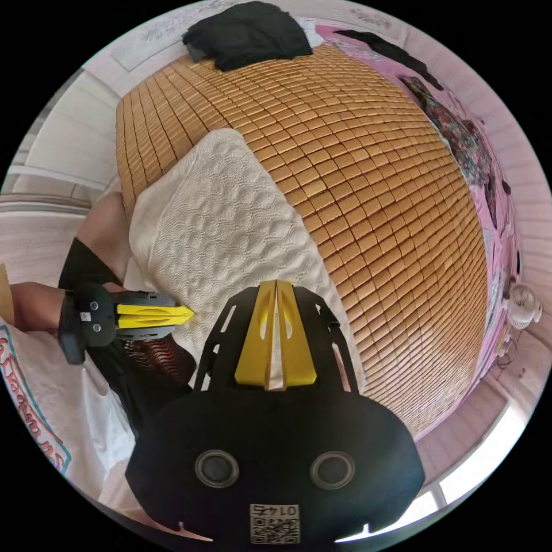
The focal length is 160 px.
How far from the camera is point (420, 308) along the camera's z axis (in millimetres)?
261

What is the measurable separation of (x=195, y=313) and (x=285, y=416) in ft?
0.857

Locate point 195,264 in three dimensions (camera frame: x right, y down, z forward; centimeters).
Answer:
(-13.2, -2.6, 24.1)

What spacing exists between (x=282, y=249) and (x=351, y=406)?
0.711 feet

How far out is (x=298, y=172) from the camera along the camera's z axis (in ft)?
0.754

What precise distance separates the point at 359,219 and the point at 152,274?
384mm

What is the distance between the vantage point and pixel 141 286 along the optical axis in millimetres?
257

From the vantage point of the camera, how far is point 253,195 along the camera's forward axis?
22.6cm

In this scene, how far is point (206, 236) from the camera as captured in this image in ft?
0.764

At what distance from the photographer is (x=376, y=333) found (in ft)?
0.878

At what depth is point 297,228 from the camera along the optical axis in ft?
0.769

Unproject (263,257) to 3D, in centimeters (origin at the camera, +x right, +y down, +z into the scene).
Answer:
(-2.2, -3.4, 24.1)

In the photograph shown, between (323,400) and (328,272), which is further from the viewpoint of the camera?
(328,272)

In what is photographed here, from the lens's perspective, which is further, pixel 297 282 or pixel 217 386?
pixel 297 282

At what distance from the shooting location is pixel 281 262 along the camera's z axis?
0.242 m

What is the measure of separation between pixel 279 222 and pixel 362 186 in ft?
0.549

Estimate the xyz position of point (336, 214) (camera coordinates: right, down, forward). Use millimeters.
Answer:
(95, -107, 239)

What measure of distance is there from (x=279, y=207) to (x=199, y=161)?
170mm

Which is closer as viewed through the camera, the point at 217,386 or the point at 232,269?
the point at 217,386

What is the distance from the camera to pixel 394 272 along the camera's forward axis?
0.254 metres

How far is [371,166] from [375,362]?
387 millimetres
